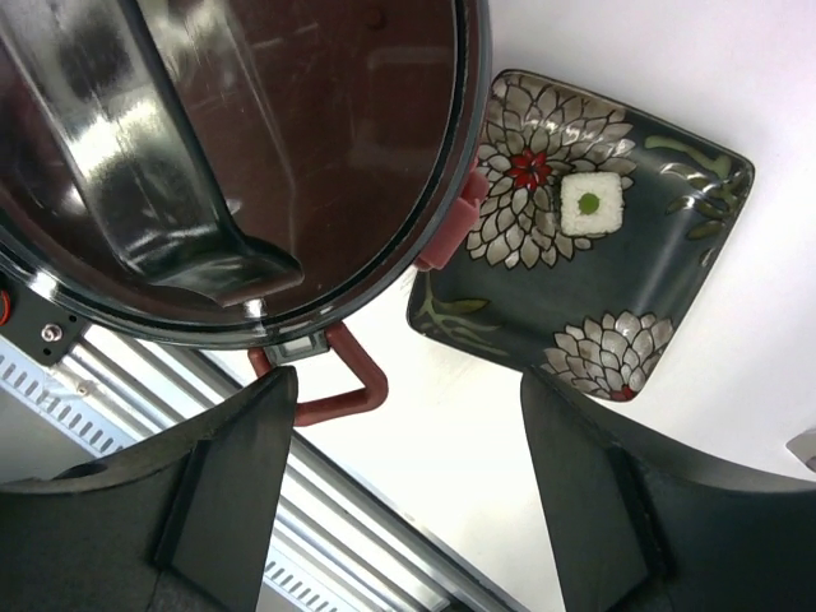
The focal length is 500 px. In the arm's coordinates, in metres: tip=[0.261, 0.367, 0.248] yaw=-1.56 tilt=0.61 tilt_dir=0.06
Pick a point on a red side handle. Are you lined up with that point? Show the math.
Red side handle: at (361, 400)
Going straight down, the gripper lands at: (421, 256)
Gap right in the picture ≈ -0.014 m
Gap up in the picture ≈ -0.007 m
Picture right, in the arm's axes = (cos(yaw), sin(yaw)) = (cos(-1.56), sin(-1.56)) = (0.011, -1.000)
Picture up, in the arm's axes = (-sin(yaw), cos(yaw)) = (1.000, 0.011)
Move = gap right × picture right + gap up × picture up = -0.014 × (0.011, -1.000) + (-0.007) × (1.000, 0.011) = (-0.007, 0.014) m
New position = tip + move = (0.261, 0.367) + (-0.007, 0.014) = (0.254, 0.381) m
Length of the move = √((-0.007)² + 0.014²) = 0.016 m
Lined up (within 0.02 m)? 0.016 < 0.02, so yes
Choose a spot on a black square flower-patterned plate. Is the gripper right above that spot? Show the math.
Black square flower-patterned plate: at (588, 309)
Going straight down, the gripper lands at: (421, 256)
Gap right in the picture ≈ 0.126 m
Gap up in the picture ≈ -0.039 m
Picture right, in the arm's axes = (cos(yaw), sin(yaw)) = (cos(-1.56), sin(-1.56)) = (0.011, -1.000)
Picture up, in the arm's axes = (-sin(yaw), cos(yaw)) = (1.000, 0.011)
Move = gap right × picture right + gap up × picture up = 0.126 × (0.011, -1.000) + (-0.039) × (1.000, 0.011) = (-0.038, -0.126) m
New position = tip + move = (0.261, 0.367) + (-0.038, -0.126) = (0.223, 0.241) m
Length of the move = √((-0.038)² + (-0.126)²) = 0.132 m
Lined up (within 0.02 m)? 0.132 ≥ 0.02, so no
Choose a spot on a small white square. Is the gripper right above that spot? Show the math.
Small white square: at (590, 194)
Going straight down, the gripper lands at: (421, 256)
Gap right in the picture ≈ 0.113 m
Gap up in the picture ≈ 0.046 m
Picture right, in the arm's axes = (cos(yaw), sin(yaw)) = (cos(-1.56), sin(-1.56)) = (0.011, -1.000)
Picture up, in the arm's axes = (-sin(yaw), cos(yaw)) = (1.000, 0.011)
Move = gap right × picture right + gap up × picture up = 0.113 × (0.011, -1.000) + 0.046 × (1.000, 0.011) = (0.047, -0.112) m
New position = tip + move = (0.261, 0.367) + (0.047, -0.112) = (0.308, 0.255) m
Length of the move = √(0.047² + (-0.112)²) = 0.121 m
Lined up (within 0.02 m)? 0.121 ≥ 0.02, so no
